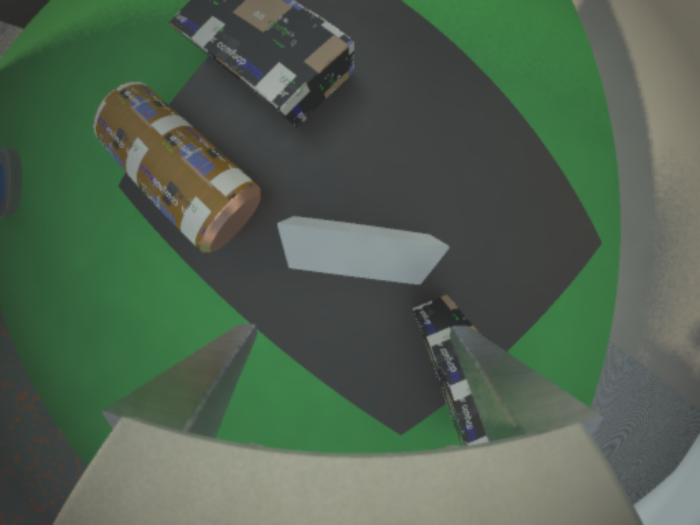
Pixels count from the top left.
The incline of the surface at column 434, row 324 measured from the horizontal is 90°.
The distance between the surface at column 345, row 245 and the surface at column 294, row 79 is 0.095 m.
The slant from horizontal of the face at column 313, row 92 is 90°.
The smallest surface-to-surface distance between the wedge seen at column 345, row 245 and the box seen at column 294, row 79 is 0.060 m.
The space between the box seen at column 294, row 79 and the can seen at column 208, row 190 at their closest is 0.042 m.
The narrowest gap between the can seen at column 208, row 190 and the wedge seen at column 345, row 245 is 0.022 m.
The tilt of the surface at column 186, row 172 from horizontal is 24°.
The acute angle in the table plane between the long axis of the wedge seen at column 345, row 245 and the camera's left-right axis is 8°.
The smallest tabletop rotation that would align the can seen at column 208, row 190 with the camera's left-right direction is 43°.
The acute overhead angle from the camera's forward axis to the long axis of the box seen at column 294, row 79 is 49°.
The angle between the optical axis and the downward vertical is 14°.
